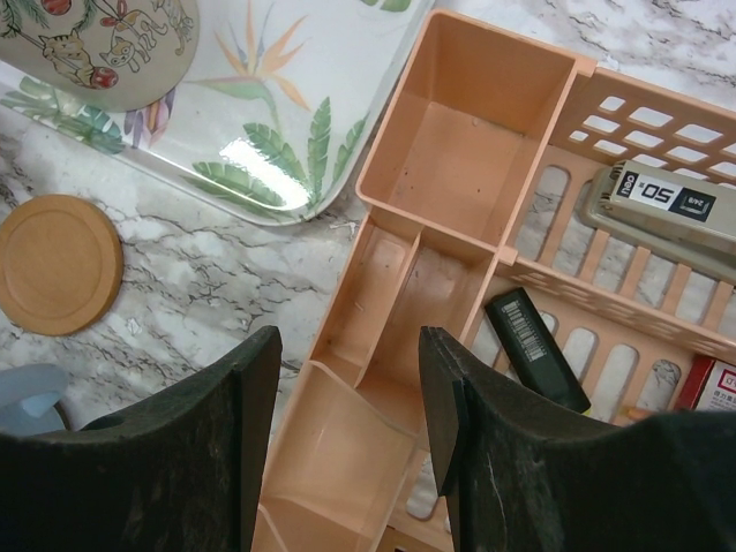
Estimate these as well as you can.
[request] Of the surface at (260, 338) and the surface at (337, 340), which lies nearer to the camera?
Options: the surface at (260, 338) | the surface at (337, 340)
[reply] the surface at (260, 338)
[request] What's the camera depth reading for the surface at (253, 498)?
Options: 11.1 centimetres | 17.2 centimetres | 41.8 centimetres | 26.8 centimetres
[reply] 11.1 centimetres
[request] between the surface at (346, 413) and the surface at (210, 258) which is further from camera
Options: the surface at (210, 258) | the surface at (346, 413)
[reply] the surface at (210, 258)
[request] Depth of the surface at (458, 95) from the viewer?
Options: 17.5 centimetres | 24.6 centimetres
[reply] 24.6 centimetres
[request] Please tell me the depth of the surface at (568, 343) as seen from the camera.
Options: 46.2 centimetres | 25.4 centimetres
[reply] 25.4 centimetres
